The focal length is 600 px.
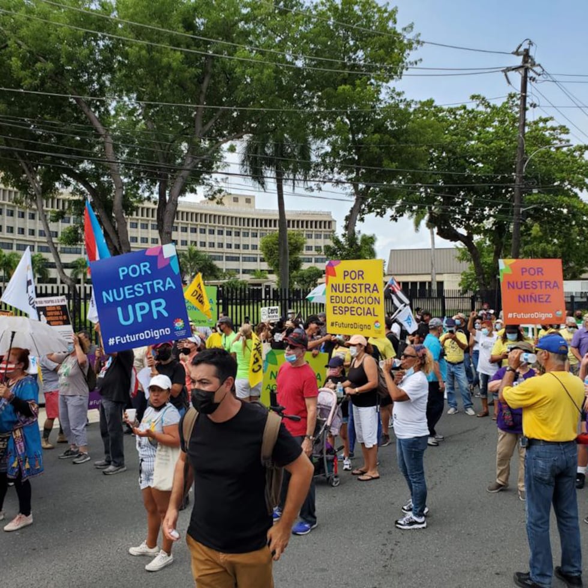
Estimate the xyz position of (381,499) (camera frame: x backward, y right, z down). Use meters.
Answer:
(-6.26, 0.92, 2.15)

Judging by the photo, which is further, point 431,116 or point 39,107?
point 431,116

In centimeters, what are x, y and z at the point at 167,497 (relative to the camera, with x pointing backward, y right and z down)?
(-460, -98, 157)

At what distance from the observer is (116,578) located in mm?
4492

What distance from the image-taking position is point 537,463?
13.8 feet

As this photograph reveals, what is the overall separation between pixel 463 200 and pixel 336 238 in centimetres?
1258

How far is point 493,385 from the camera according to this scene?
5484 millimetres

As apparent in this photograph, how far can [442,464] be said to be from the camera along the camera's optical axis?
7621mm

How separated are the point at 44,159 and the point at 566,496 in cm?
2361

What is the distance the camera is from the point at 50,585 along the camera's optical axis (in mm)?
4395

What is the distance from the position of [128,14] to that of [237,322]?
11.2m

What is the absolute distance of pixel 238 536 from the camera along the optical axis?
284 centimetres

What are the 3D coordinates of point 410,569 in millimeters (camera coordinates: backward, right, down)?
(-4559, 889, 2101)

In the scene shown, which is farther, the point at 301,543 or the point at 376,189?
the point at 376,189

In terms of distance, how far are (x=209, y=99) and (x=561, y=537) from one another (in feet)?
74.9

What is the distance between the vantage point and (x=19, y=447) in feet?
18.0

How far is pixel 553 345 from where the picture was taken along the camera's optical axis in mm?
4324

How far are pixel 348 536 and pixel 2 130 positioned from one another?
865 inches

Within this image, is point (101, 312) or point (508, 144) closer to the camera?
point (101, 312)

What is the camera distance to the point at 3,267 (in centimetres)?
6856

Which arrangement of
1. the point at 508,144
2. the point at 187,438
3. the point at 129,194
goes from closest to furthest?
the point at 187,438 → the point at 129,194 → the point at 508,144

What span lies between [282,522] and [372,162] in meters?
25.6

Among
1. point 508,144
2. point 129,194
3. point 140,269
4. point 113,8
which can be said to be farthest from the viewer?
point 508,144
